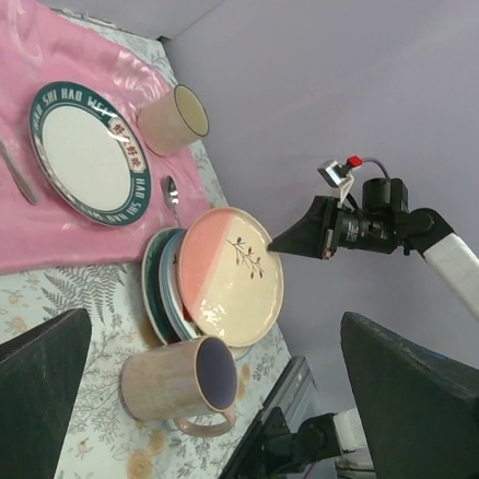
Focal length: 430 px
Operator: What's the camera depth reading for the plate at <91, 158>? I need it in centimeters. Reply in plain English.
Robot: Around 57.1 cm.
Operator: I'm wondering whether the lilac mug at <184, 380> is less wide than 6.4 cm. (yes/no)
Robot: no
